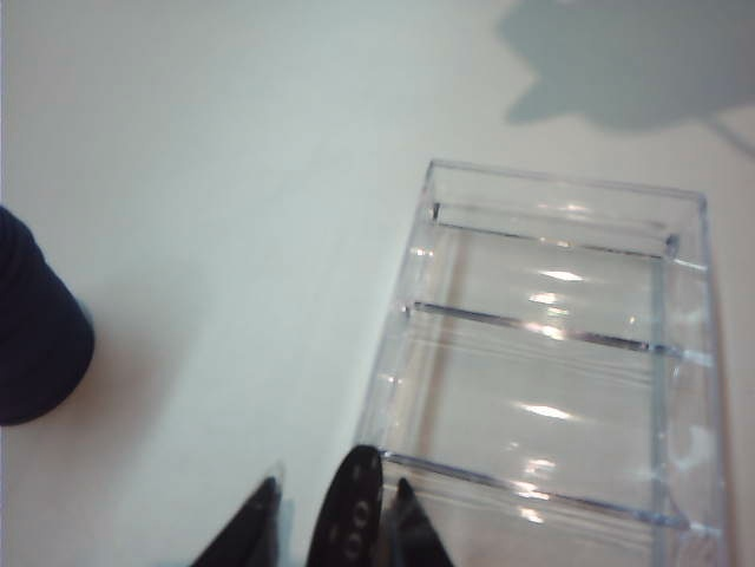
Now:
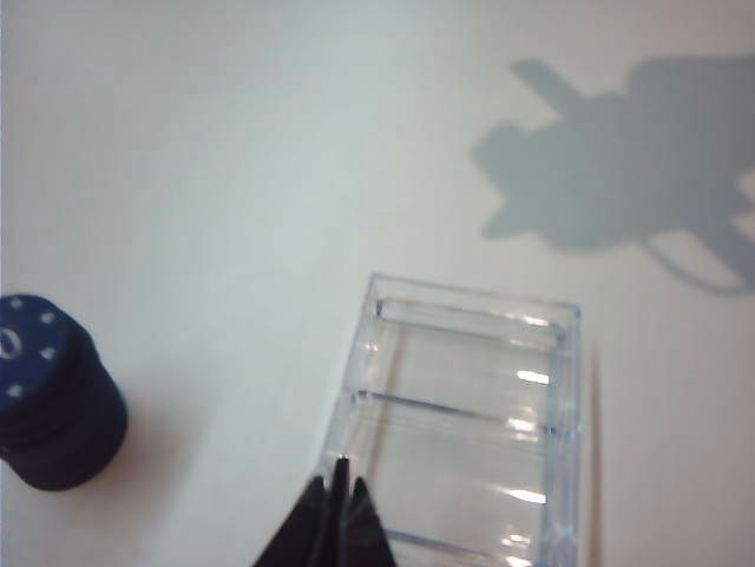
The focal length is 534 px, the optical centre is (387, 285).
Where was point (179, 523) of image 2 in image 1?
[161, 459]
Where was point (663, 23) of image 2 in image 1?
out of view
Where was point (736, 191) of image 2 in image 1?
out of view
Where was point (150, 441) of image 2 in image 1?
[124, 366]
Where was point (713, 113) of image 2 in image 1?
out of view
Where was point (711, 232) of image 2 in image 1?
out of view
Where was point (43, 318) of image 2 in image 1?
out of view
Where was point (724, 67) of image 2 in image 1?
out of view
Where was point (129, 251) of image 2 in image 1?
[95, 155]
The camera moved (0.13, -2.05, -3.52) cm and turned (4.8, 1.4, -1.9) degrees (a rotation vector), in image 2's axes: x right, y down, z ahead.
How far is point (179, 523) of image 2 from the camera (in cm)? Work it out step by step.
Match in image 1: (161, 459)
Lens distortion: small
Corrected for the turn = (161, 459) rotated by (-4.8, -1.4, 1.9) degrees = (131, 504)
Shift in x = 131 − 179 = -48 px
Pixels from centre = 131 − 387 = -256 px
Depth = (focal length × move right − pixels from centre × move ahead) ÷ shift = (534 × 0.13 − (-256) × (-3.52)) ÷ (-48) = (69.42 − 901.12) ÷ (-48) = -831.7 ÷ (-48) = 17.3 cm
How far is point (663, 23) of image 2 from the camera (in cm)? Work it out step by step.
Match in image 1: out of view, so can't triangulate
Estimated depth ≈ 33.1 cm
